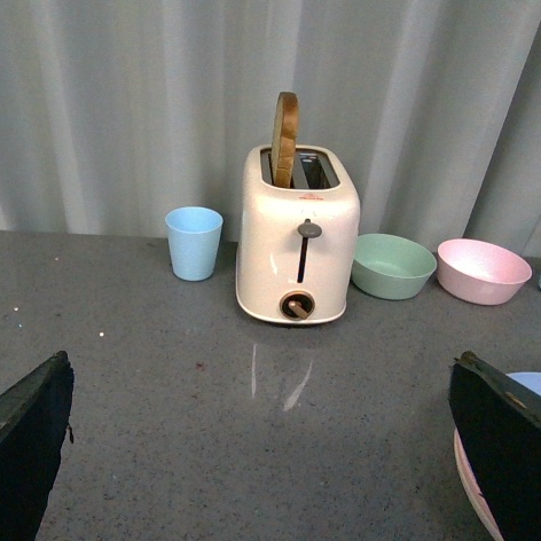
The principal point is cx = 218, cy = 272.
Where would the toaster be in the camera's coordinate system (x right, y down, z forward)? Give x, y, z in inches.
(3.3, -1.6, 18.3)
